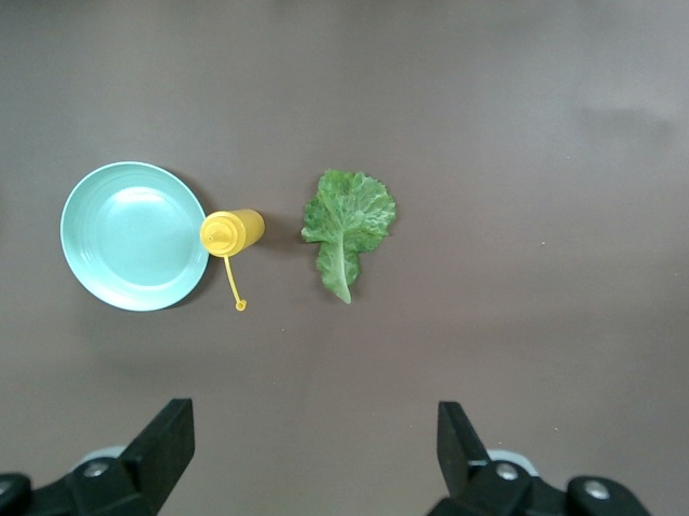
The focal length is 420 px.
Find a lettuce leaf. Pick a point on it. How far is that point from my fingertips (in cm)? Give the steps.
Where the fingertips would meet: pixel (319, 411), depth ≈ 16.4 cm
Lettuce leaf: pixel (347, 226), depth ≈ 54.6 cm
Forward = object depth - fingertip depth = 54.6 - 16.4 = 38.2 cm
Right of the fingertips ≈ 1.1 cm
Down from the fingertips ≈ -10.4 cm
Total distance = sqrt(forward^2 + right^2 + down^2) = sqrt(38.2^2 + 1.1^2 + (-10.4)^2) = 39.6 cm
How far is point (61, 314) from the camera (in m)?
0.59
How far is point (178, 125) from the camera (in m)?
0.55
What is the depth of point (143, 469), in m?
0.11
